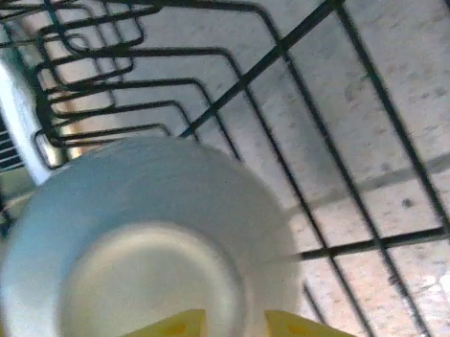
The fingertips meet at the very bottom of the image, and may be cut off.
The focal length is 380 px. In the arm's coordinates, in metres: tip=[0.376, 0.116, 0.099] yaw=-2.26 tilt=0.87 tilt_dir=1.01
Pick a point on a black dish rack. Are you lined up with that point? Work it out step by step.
Black dish rack: at (111, 12)
Going straight down, the gripper lands at: (237, 329)
Error right in the picture: about -0.228 m
Error up in the picture: about 0.048 m
Picture right, in the arm's axes = (cos(yaw), sin(yaw)) = (cos(-2.26), sin(-2.26)) = (-0.636, -0.772)
Picture up, in the arm's axes = (-sin(yaw), cos(yaw)) = (0.772, -0.636)
Move = error right * picture right + error up * picture up = -0.228 * (-0.636, -0.772) + 0.048 * (0.772, -0.636) = (0.182, 0.145) m
Goal = tip + move = (0.376, 0.116) + (0.182, 0.145) = (0.558, 0.261) m
Length of the move = sqrt(0.182^2 + 0.145^2) = 0.233 m
Lined up (within 0.02 m)? 0.233 >= 0.02, so no
